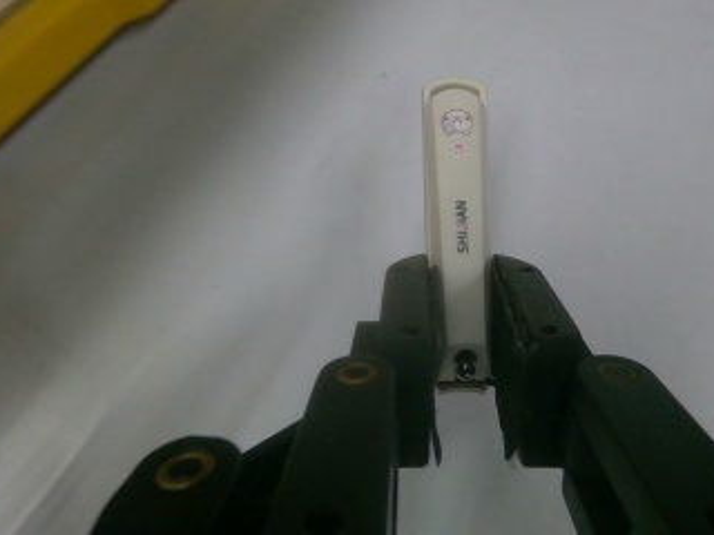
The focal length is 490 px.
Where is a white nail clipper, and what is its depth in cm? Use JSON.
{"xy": [454, 96], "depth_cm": 9.4}
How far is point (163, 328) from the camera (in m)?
0.14
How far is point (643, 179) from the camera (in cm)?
16.0
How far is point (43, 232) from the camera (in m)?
0.14
